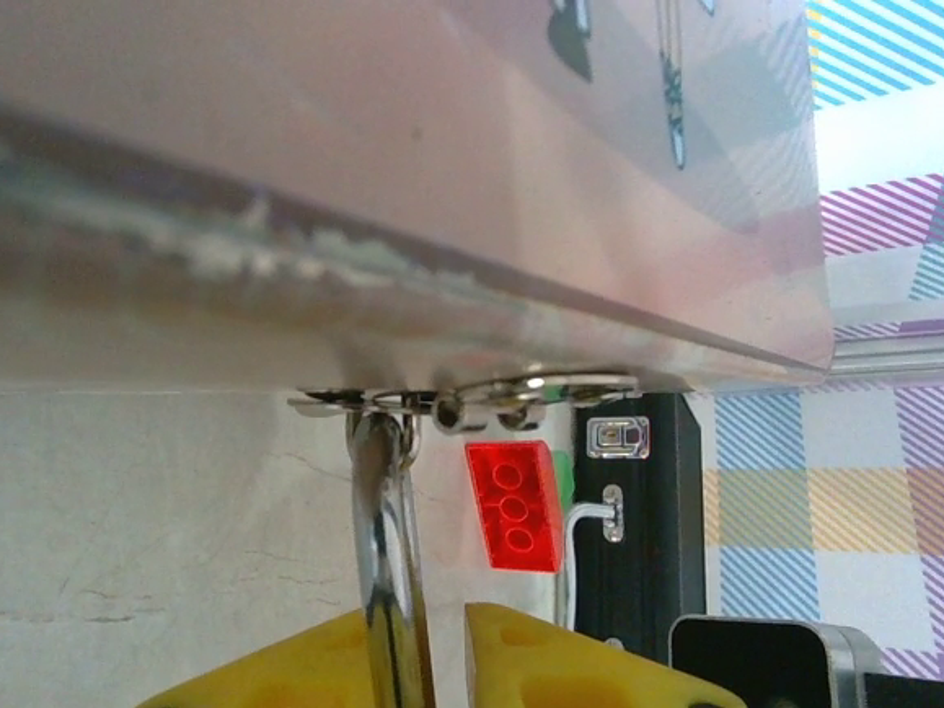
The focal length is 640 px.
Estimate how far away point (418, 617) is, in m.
0.067
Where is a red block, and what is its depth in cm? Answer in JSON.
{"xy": [511, 473], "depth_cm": 27.5}
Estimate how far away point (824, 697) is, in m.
0.139
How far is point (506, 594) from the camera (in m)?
0.313
